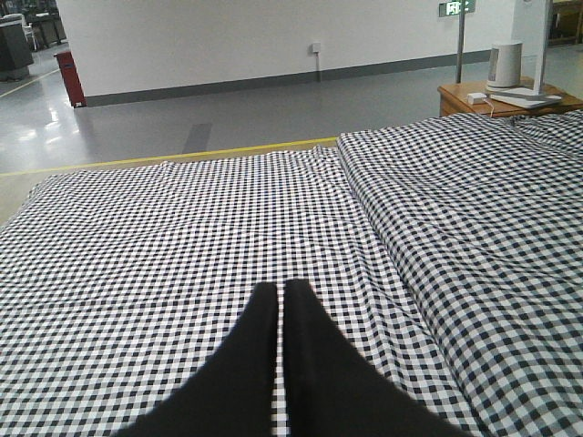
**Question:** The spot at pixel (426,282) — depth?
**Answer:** Approx. 0.746m

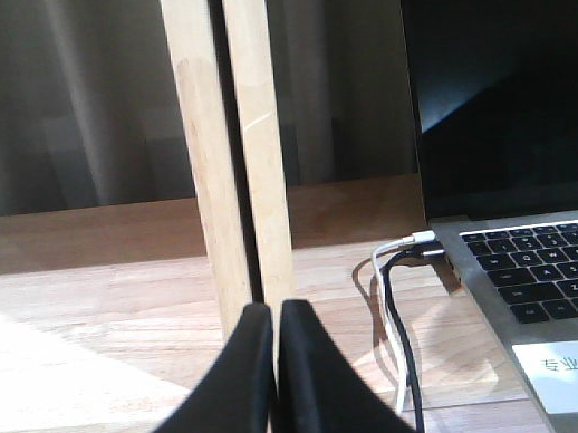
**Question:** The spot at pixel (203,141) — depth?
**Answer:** Approx. 0.224m

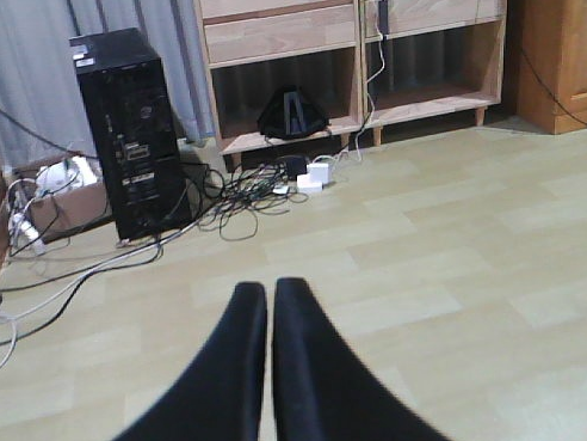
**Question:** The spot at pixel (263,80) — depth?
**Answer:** Approx. 2.494m

